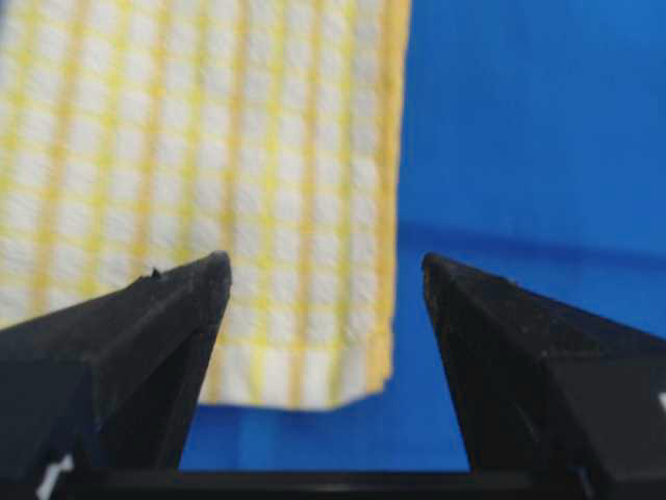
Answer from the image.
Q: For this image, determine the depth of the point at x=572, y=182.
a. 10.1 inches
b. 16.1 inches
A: a
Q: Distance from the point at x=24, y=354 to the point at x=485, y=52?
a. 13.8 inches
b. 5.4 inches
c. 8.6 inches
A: c
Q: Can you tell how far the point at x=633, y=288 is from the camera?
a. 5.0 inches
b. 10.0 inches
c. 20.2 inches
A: b
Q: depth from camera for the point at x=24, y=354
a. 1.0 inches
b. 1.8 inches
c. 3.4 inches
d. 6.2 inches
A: c
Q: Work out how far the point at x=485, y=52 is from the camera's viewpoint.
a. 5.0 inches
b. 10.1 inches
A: b
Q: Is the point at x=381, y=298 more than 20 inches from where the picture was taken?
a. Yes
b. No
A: b
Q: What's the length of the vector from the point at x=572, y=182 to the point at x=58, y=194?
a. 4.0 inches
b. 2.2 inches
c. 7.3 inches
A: c
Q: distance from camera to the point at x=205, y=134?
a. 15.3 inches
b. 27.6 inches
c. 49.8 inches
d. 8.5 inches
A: d
